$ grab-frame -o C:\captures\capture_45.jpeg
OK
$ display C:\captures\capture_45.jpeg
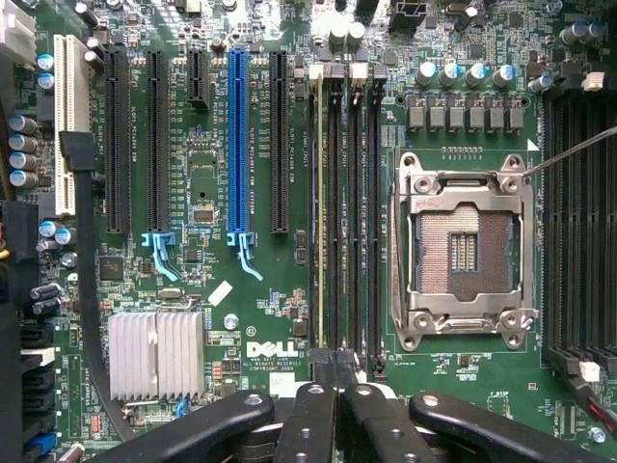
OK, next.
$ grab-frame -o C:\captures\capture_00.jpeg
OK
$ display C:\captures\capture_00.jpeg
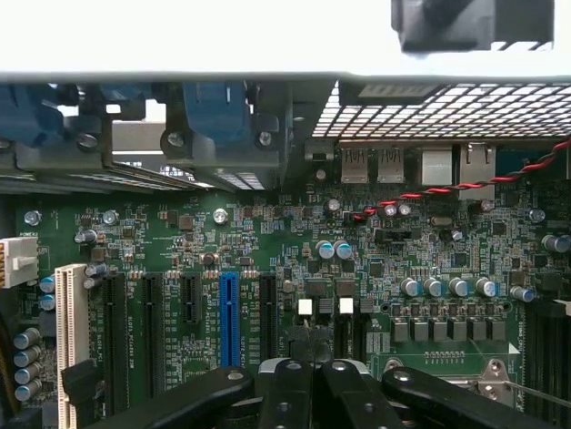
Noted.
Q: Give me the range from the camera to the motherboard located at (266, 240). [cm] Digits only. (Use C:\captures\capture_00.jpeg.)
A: 19.3
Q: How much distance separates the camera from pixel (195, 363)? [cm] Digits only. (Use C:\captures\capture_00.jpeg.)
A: 19.3
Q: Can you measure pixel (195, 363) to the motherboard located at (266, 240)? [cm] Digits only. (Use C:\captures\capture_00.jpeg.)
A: 7.8
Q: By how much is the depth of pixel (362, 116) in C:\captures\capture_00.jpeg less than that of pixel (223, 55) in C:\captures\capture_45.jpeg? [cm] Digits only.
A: 7.7
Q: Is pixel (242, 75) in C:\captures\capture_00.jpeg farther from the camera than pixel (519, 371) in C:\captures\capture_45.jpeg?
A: no
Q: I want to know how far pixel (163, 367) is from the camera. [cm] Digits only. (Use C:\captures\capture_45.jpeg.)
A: 18.7
